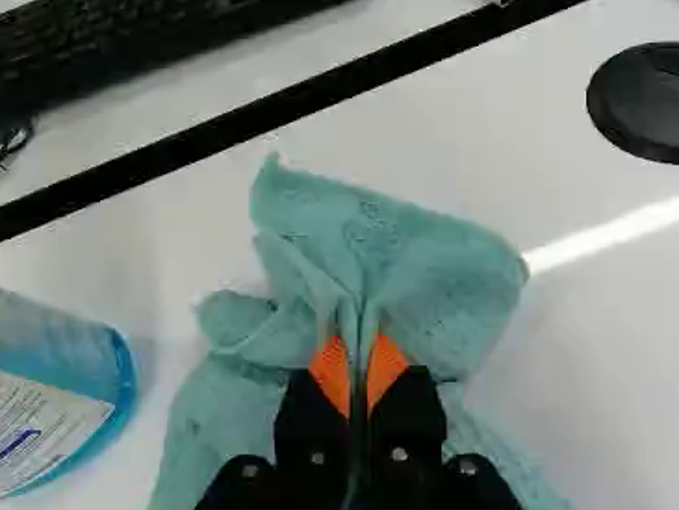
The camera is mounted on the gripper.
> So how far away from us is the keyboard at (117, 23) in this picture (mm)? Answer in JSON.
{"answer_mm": 340}
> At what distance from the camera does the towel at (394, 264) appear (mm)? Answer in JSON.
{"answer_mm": 168}
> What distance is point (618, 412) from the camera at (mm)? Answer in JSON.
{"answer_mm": 190}
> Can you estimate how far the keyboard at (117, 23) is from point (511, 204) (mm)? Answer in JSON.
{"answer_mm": 311}
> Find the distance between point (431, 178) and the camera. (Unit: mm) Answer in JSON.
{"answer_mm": 266}
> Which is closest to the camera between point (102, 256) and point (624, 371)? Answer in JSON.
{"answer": "point (624, 371)"}
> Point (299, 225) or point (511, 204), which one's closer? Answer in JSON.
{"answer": "point (299, 225)"}
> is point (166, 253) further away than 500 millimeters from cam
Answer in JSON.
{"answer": false}
